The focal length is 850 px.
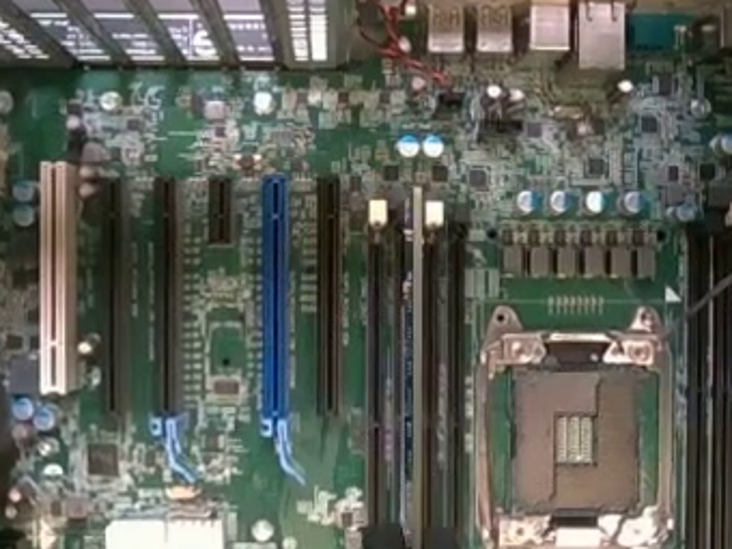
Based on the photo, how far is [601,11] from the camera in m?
0.302

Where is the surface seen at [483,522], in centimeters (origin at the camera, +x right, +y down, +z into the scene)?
(4.5, 9.6, 32.5)

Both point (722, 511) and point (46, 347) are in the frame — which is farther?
point (722, 511)

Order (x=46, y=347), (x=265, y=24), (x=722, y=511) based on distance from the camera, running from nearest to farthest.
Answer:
(x=265, y=24), (x=46, y=347), (x=722, y=511)

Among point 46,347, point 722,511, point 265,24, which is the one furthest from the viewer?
point 722,511

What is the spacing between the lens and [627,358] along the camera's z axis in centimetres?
32.9

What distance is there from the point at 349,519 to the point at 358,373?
5.7cm

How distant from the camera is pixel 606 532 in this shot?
326 millimetres

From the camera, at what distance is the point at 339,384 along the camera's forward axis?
12.71 inches

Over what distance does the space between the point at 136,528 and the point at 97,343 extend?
0.237ft

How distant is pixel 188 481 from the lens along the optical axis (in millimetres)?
323

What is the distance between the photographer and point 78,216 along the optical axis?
0.322 metres

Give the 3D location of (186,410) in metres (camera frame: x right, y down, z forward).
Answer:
(-0.069, 0.052, 0.324)

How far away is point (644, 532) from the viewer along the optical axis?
12.90 inches

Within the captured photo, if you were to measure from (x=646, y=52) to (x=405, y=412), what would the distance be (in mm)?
167

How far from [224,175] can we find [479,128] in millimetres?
99

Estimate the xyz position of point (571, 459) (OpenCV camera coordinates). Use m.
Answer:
(0.079, 0.072, 0.328)

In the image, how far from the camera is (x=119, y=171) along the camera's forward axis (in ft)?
1.065

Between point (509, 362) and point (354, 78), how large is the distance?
0.408 ft

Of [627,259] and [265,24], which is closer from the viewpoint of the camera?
[265,24]

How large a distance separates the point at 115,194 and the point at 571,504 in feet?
0.690

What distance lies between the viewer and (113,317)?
314 millimetres
